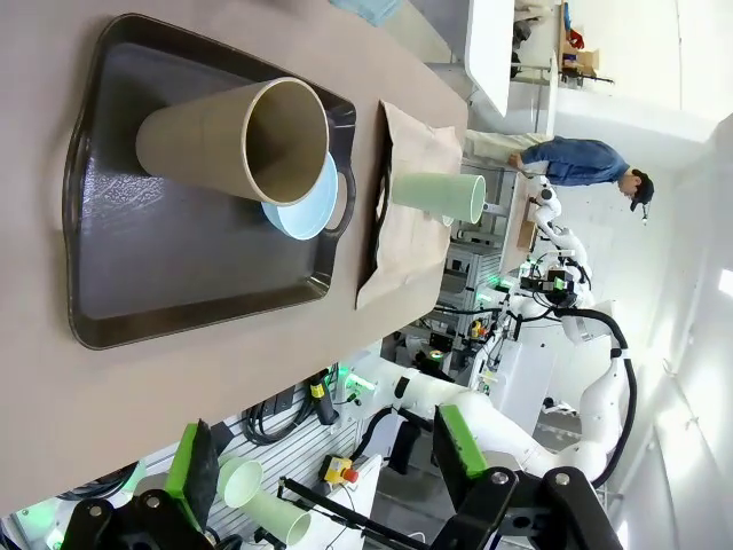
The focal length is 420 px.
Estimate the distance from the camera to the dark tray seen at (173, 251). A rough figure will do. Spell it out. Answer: Three hundred eighty-seven millimetres.
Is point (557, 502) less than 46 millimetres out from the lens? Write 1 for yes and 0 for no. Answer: 0
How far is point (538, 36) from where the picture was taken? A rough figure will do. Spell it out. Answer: Three thousand one hundred sixty-eight millimetres.
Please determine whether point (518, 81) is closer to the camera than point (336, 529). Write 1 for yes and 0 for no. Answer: 0
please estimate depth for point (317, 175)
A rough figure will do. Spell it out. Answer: Three hundred millimetres.
